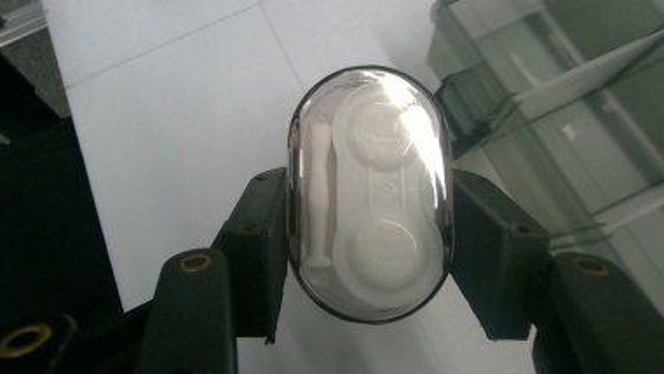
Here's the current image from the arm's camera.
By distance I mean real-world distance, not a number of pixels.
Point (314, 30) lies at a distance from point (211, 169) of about 85 millimeters.
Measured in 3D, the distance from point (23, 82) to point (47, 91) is 823 millimeters.
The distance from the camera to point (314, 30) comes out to 186 millimeters.
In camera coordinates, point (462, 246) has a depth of 85 millimeters.
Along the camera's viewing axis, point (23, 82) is 349 millimeters out.
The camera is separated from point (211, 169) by 172 millimeters.
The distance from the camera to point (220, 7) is 194 millimeters.
